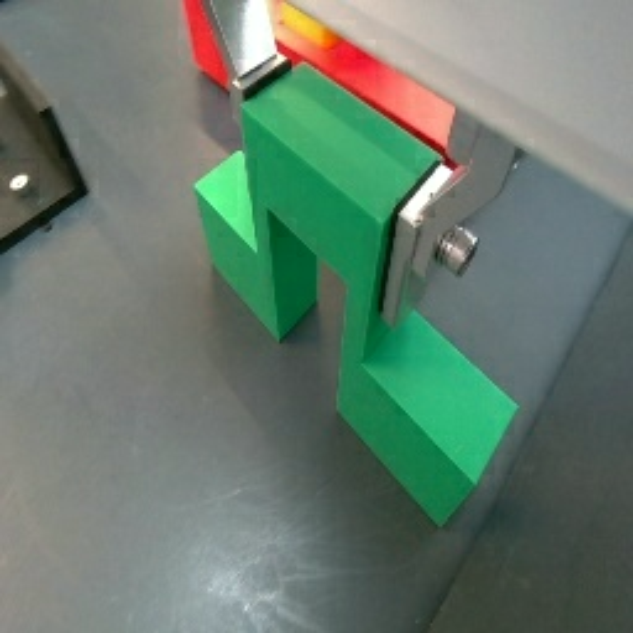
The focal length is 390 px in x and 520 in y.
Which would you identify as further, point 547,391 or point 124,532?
point 547,391

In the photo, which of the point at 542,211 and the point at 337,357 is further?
the point at 542,211

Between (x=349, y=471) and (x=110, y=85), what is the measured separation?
0.303 meters

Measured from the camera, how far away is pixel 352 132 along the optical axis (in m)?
0.125

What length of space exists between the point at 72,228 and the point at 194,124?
0.104m

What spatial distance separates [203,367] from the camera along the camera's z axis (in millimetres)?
200

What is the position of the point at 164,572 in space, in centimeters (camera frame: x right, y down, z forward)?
(-6.0, 7.9, 15.8)

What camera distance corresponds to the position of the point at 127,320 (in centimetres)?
21.3

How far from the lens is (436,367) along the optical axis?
0.150 m

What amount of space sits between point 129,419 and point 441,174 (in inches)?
6.39

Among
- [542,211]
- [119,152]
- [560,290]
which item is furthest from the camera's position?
[119,152]

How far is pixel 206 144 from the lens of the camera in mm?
280

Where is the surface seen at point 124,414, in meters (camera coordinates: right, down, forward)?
(-0.091, 0.036, 0.189)

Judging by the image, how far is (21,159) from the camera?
26.7 cm

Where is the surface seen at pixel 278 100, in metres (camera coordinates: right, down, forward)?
(-0.011, -0.056, 0.133)

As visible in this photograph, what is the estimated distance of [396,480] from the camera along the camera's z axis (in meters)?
0.173

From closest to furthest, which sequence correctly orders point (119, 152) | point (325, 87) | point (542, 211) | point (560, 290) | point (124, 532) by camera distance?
1. point (325, 87)
2. point (124, 532)
3. point (560, 290)
4. point (542, 211)
5. point (119, 152)

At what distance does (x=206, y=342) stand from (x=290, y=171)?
0.340ft

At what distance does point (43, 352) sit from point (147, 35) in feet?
0.836

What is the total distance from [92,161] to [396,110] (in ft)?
0.698

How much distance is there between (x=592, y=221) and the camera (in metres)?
0.244

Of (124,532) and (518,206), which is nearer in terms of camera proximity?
(124,532)

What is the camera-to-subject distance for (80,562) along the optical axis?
0.524 feet
